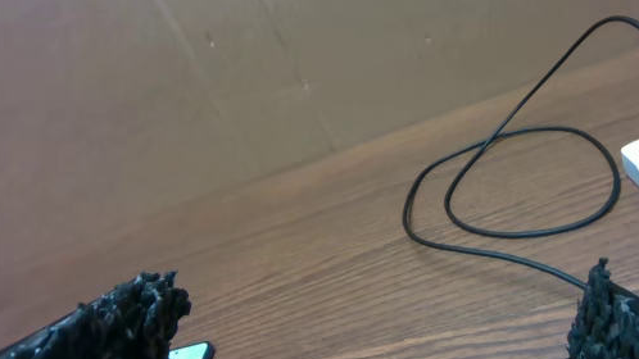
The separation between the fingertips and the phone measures 35 cm.
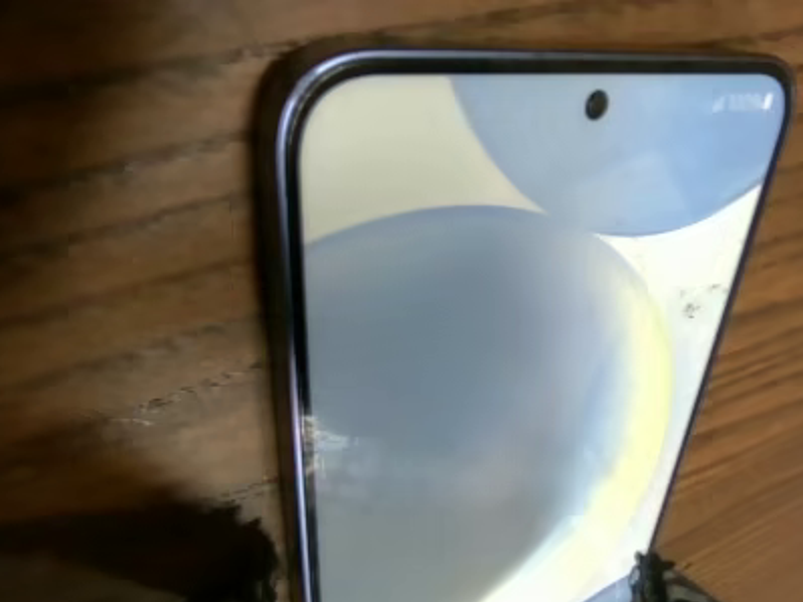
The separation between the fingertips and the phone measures 6 cm.
